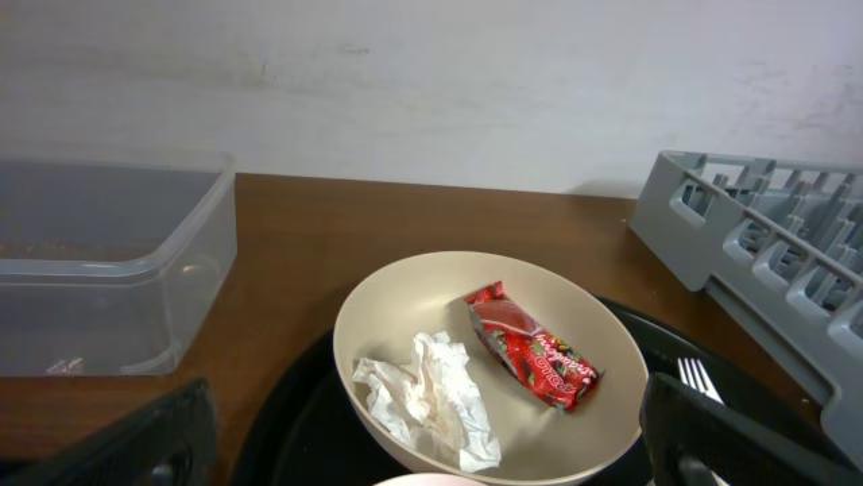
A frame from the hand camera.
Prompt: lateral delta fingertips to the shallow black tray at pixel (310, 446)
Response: left 0.072 m

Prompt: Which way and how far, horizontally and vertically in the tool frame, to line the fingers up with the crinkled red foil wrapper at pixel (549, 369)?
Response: right 0.079 m / down 0.134 m

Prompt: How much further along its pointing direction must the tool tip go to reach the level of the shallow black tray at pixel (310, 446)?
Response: ~0.108 m

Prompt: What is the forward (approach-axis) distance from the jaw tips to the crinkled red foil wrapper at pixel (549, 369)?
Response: ~0.159 m

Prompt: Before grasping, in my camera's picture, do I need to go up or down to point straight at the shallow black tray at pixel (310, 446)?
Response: down

